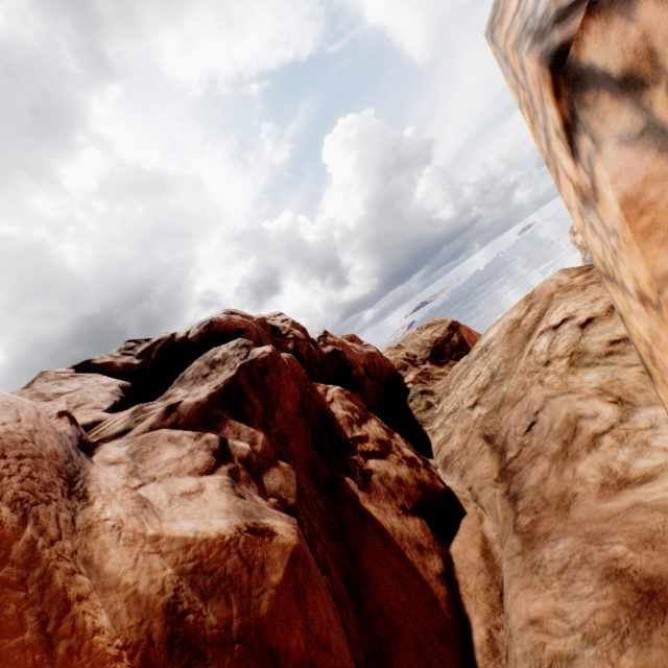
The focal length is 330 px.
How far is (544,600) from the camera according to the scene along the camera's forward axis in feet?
17.1

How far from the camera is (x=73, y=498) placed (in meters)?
2.17

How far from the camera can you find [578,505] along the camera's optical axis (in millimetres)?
5871

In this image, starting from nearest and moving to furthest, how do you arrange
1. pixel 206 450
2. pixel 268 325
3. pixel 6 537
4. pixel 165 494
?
pixel 6 537, pixel 165 494, pixel 206 450, pixel 268 325

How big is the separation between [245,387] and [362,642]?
20.3ft

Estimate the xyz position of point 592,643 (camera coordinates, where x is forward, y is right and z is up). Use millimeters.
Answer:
(4195, 3245, -3887)

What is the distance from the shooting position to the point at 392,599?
6.24 m

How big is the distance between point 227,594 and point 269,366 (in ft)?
29.0

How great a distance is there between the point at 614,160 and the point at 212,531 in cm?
493

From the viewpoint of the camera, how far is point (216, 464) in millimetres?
3883

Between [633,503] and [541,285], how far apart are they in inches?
420

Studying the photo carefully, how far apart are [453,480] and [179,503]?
11.6m

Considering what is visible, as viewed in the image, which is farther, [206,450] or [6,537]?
[206,450]

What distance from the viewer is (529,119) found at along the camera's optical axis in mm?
6371

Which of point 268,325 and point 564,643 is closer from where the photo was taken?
point 564,643

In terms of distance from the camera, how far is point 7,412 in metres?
2.20

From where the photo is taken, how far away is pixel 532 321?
12.6 m

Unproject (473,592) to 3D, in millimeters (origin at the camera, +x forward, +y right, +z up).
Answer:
(7078, 2953, -5474)

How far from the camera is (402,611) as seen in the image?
6098 millimetres

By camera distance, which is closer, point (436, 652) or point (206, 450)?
point (206, 450)

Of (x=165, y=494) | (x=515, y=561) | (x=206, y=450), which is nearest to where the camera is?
(x=165, y=494)

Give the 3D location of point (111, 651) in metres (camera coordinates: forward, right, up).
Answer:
(1.44, -0.96, -1.37)

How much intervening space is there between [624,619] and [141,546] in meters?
5.54
